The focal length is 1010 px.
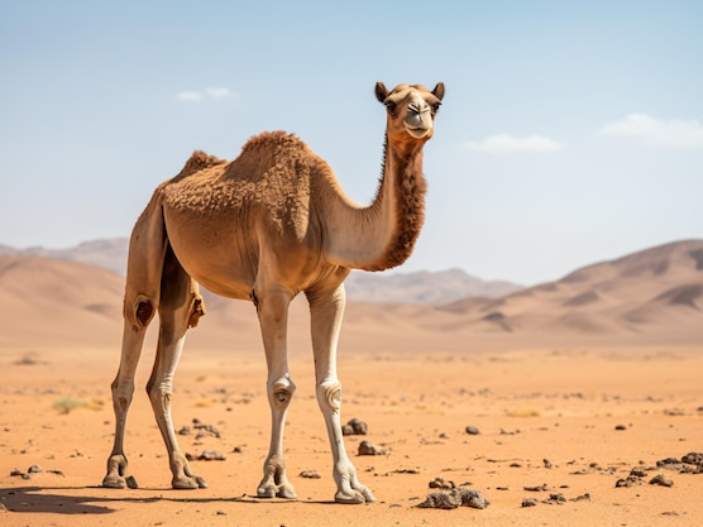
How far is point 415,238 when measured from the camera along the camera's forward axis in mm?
8166

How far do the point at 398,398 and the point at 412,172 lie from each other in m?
20.4

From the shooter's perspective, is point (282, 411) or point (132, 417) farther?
point (132, 417)

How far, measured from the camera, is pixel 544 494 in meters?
9.27

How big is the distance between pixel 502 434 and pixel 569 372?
27168 millimetres

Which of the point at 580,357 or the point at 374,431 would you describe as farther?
the point at 580,357

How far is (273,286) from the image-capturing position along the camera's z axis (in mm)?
8845

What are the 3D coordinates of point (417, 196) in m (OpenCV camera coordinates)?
(0.54, -0.54, 8.17)

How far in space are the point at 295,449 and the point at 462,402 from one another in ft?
40.5

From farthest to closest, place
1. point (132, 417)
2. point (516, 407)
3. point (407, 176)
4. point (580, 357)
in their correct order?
1. point (580, 357)
2. point (516, 407)
3. point (132, 417)
4. point (407, 176)

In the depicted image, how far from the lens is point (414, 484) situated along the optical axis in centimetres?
1019

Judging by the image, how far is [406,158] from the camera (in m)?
8.20

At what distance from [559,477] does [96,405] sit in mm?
13729

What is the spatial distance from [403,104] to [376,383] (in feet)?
97.7

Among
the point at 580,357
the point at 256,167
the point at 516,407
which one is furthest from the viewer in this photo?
the point at 580,357

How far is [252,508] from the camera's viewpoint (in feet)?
27.8

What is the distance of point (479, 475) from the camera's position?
425 inches

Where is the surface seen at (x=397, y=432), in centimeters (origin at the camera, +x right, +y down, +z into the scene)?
(74, 272, 1618)

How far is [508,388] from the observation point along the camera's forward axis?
33.2 meters

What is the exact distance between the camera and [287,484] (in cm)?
897

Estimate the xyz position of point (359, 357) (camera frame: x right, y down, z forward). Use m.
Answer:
(0.54, 6.17, 66.56)

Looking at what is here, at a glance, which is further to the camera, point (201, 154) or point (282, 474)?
point (201, 154)

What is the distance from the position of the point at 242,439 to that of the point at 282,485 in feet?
20.7
